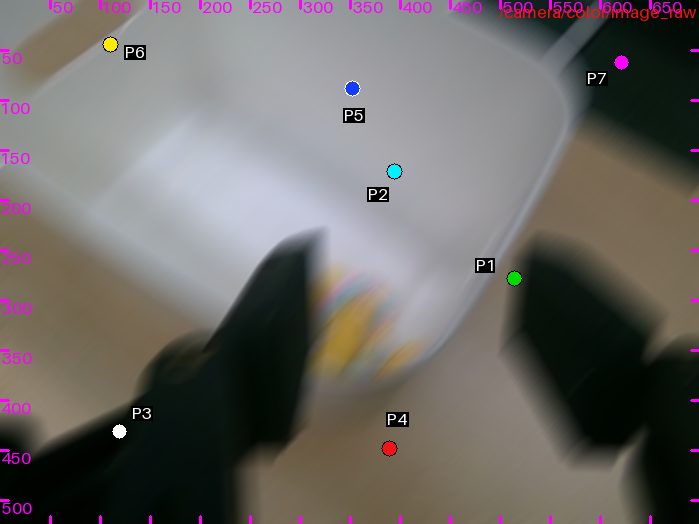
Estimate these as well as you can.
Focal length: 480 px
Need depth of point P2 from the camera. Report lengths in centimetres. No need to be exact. 33
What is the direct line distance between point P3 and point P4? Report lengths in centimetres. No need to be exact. 23
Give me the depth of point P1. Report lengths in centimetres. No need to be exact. 32
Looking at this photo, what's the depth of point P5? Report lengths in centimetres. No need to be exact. 31
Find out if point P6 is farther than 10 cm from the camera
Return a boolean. True
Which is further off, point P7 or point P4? point P7
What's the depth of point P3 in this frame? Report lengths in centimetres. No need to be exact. 7
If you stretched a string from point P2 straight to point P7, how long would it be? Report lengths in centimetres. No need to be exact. 125
